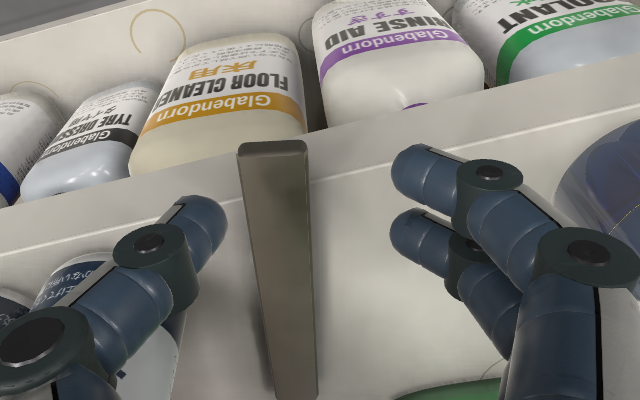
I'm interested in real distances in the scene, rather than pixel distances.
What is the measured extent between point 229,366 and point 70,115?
49.5cm

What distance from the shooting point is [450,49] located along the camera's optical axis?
1.193 feet

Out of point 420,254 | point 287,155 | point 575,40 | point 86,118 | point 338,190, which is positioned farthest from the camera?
point 86,118

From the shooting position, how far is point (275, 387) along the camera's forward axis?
23.5 cm

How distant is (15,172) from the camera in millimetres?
483

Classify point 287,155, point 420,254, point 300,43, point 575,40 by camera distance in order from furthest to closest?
point 300,43 > point 575,40 > point 287,155 > point 420,254

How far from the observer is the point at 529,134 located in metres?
0.160

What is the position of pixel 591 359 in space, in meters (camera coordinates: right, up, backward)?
(0.033, -0.020, -0.055)

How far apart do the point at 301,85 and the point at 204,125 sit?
15.4cm

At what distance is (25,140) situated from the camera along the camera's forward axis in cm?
51.0

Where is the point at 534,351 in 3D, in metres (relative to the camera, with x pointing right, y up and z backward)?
(0.028, -0.020, -0.059)

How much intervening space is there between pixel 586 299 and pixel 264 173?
10.4cm

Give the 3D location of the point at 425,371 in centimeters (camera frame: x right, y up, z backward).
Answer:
(6.1, -9.9, -25.6)

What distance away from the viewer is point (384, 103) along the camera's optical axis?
35.3 cm

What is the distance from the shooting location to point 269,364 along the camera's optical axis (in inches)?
9.45

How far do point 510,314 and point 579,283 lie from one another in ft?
0.080

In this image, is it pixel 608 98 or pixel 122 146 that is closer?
pixel 608 98

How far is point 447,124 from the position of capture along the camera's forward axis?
0.174 meters

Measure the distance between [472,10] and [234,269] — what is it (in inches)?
16.99

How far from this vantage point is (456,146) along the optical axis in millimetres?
162

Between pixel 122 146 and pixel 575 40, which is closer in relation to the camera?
pixel 575 40

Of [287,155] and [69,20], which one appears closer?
[287,155]

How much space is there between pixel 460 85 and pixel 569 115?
210 millimetres
